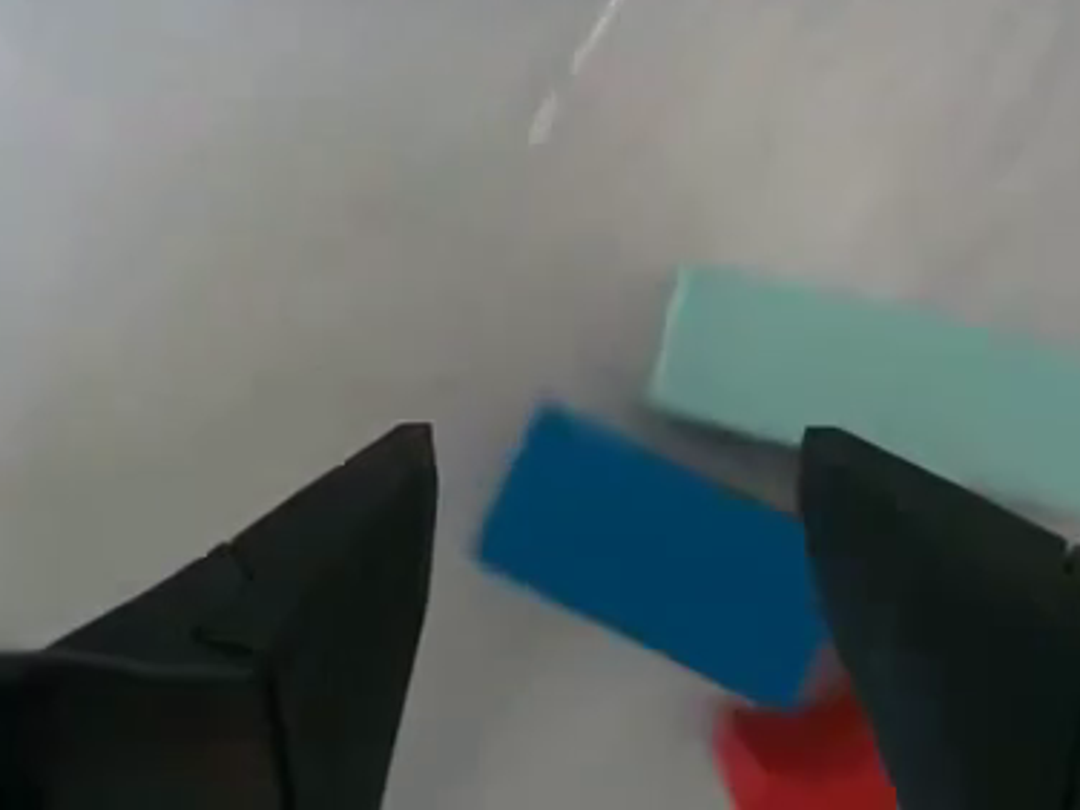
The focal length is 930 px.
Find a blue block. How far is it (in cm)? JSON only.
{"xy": [650, 552], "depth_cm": 18.3}
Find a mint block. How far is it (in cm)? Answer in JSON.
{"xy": [906, 386], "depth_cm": 18.3}
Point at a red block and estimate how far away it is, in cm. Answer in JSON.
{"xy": [817, 751], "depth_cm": 18.1}
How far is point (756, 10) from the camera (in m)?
0.192
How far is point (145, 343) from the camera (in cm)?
19.2
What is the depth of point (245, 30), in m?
0.194
